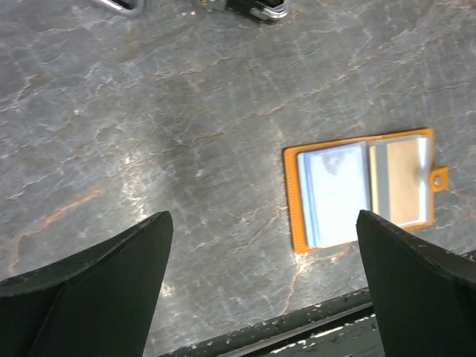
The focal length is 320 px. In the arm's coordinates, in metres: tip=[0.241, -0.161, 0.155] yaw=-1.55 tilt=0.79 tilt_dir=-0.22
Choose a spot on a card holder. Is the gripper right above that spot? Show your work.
Card holder: pixel (291, 197)
Where the gripper would land: (227, 181)
Offset right in the picture ≈ 0.059 m
Offset up in the picture ≈ -0.016 m
Picture right, in the arm's axes = (cos(yaw), sin(yaw)) = (cos(-1.55), sin(-1.55)) = (0.021, -1.000)
Picture up, in the arm's axes = (-sin(yaw), cos(yaw)) = (1.000, 0.021)
Move = offset right × picture right + offset up × picture up = 0.059 × (0.021, -1.000) + (-0.016) × (1.000, 0.021) = (-0.015, -0.059) m
New position = tip + move = (0.241, -0.161) + (-0.015, -0.059) = (0.226, -0.220) m
Length of the move = √((-0.015)² + (-0.059)²) = 0.061 m
Lined up (within 0.02 m)? 0.061 ≥ 0.02, so no
